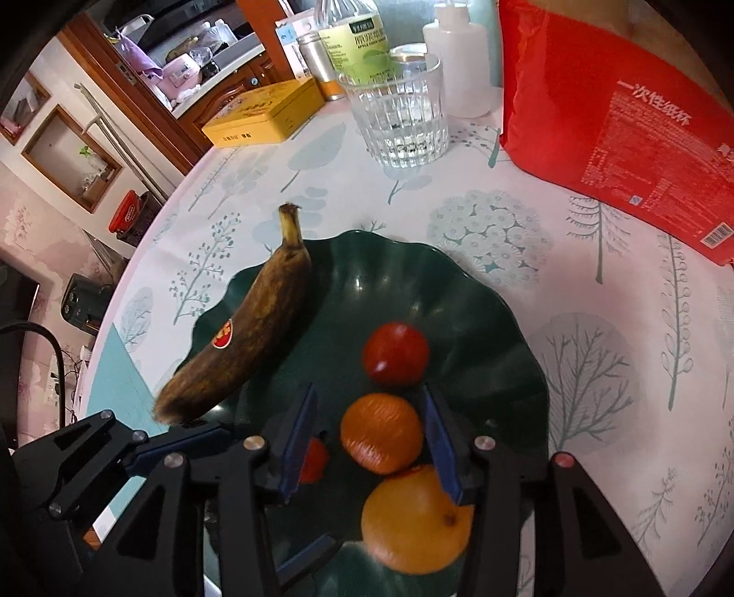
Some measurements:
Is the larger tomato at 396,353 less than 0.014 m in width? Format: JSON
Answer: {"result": false}
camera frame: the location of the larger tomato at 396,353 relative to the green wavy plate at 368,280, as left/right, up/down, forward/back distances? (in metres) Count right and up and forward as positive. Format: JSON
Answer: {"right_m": 0.013, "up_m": -0.038, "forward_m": -0.034}
